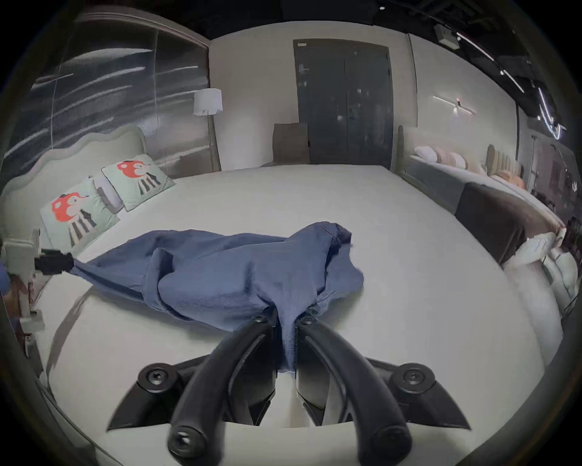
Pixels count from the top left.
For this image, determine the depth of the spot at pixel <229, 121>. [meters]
2.194
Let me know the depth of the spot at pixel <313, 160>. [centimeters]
248.8
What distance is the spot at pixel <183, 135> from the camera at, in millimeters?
1697
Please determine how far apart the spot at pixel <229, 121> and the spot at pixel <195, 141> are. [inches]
25.4
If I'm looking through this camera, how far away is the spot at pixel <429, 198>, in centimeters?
52.2
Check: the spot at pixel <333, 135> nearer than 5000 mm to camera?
Yep.
